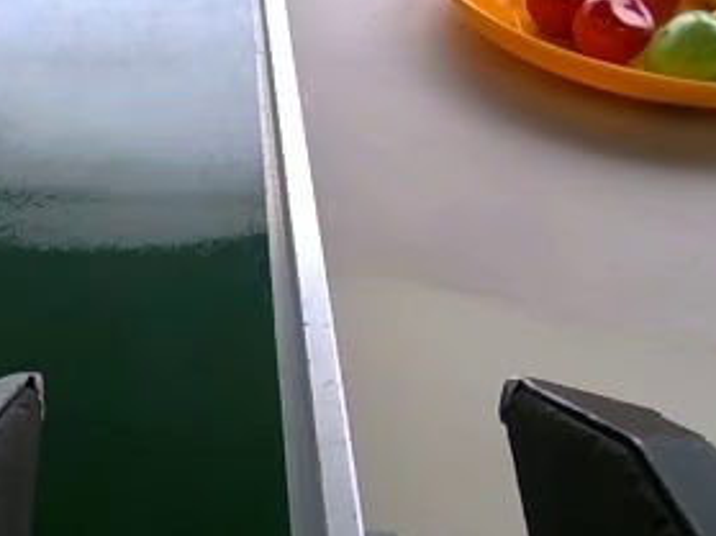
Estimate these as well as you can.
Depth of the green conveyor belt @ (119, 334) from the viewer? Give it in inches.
6.4
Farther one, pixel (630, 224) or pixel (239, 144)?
pixel (630, 224)
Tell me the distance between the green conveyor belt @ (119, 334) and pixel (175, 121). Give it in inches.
2.4
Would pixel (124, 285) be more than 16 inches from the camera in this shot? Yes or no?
No.
